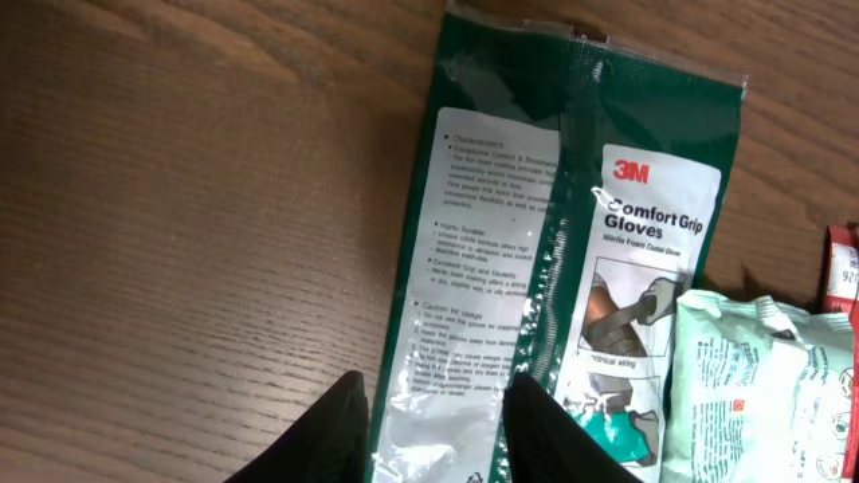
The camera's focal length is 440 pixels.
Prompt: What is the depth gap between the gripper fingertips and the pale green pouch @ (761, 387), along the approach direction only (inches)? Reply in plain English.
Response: Along the tool axis, the pale green pouch @ (761, 387) sits beyond the tool tip by 2.6 in.

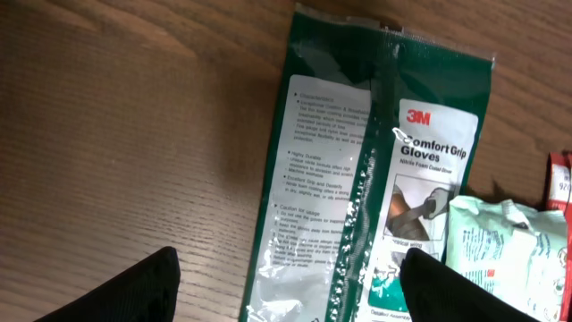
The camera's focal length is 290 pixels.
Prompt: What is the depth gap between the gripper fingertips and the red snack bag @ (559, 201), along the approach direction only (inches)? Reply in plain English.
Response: Along the tool axis, the red snack bag @ (559, 201) sits beyond the tool tip by 3.9 in.

